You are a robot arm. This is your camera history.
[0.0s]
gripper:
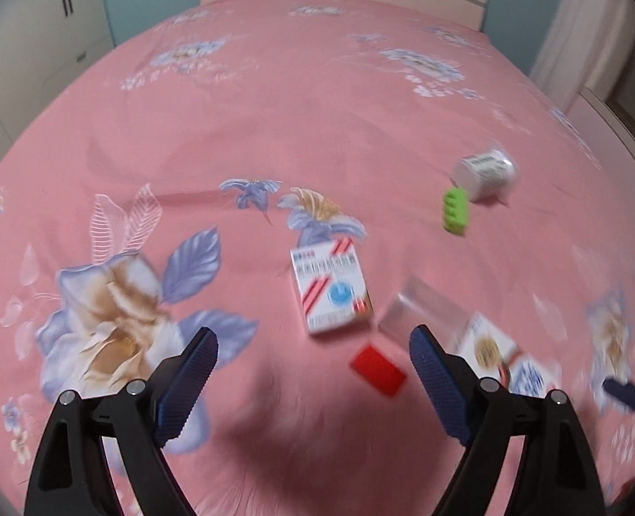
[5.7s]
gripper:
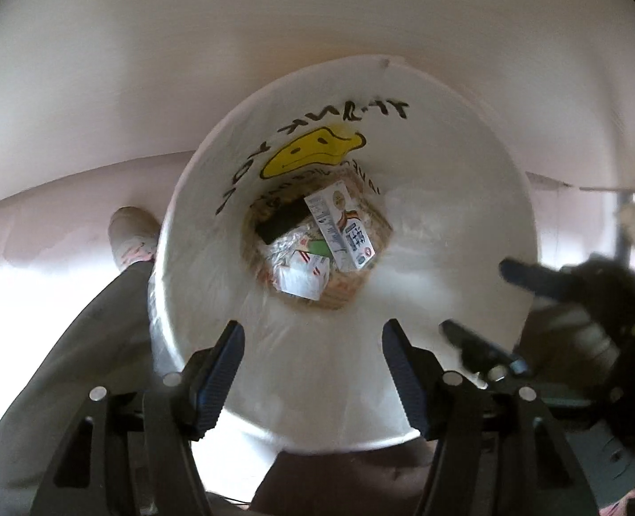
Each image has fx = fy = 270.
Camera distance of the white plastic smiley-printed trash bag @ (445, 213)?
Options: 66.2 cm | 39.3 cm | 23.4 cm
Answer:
23.4 cm
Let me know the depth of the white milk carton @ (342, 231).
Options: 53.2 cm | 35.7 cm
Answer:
35.7 cm
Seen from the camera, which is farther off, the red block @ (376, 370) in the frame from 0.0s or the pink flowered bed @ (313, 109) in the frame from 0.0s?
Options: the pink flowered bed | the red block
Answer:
the pink flowered bed
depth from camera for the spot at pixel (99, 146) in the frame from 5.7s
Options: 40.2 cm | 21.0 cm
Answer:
21.0 cm
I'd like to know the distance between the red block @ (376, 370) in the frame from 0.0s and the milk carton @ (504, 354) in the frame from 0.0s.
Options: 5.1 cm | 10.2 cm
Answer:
10.2 cm
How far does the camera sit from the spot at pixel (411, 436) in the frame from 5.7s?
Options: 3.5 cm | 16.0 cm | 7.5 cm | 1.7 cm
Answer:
16.0 cm
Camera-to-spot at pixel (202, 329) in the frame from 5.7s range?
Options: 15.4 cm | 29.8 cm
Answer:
15.4 cm
